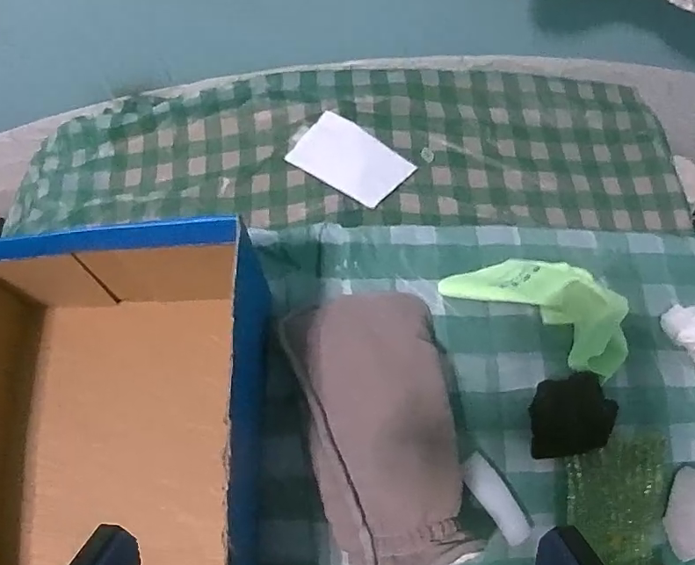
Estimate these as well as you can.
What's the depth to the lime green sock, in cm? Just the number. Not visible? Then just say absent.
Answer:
36.0
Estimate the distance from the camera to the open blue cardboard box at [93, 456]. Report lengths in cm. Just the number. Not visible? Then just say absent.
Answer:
34.5
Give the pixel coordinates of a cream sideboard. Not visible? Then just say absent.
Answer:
absent
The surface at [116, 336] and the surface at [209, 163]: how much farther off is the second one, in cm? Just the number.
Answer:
48.9
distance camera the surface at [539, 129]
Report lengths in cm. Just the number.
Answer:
87.2
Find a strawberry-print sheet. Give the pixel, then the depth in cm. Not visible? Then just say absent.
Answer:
absent
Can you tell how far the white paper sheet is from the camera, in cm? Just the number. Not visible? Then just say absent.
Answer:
83.5
